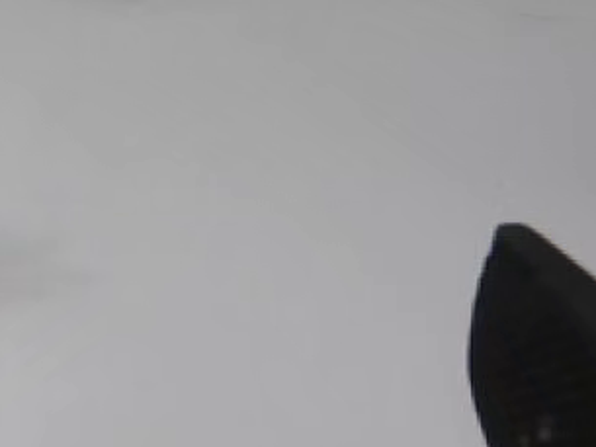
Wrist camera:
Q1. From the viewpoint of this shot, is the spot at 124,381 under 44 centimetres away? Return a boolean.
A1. True

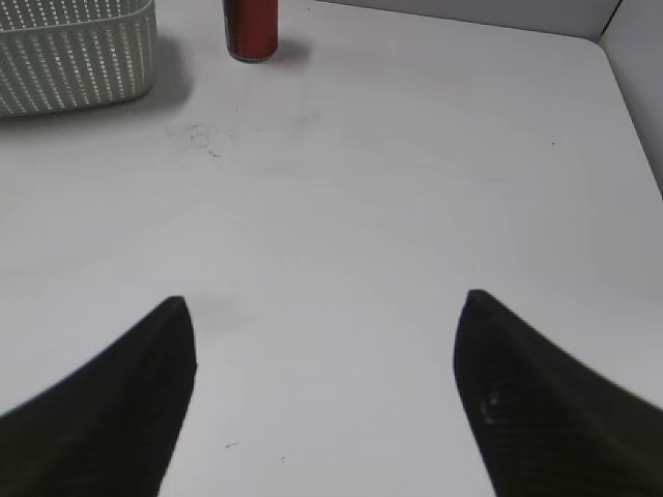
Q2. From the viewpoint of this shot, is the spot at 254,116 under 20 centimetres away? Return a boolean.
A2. False

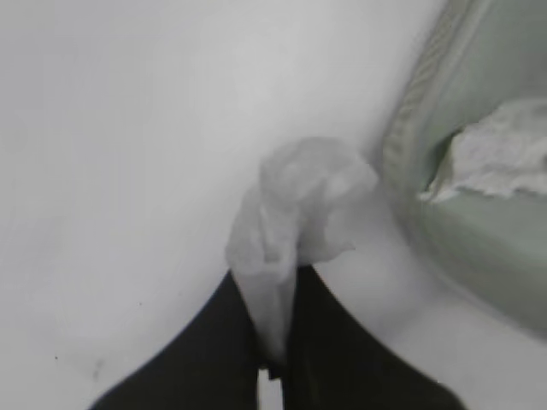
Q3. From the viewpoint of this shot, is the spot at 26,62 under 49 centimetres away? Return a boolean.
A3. True

